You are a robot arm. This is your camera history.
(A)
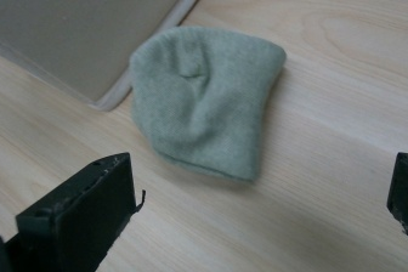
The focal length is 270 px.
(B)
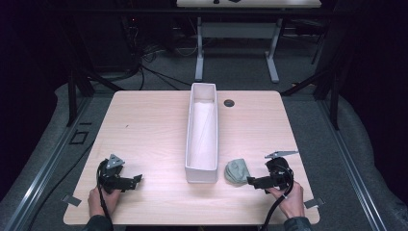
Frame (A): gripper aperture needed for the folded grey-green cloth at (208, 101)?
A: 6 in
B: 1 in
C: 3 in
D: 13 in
C: 3 in
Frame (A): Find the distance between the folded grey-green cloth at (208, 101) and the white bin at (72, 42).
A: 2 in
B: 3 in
B: 3 in
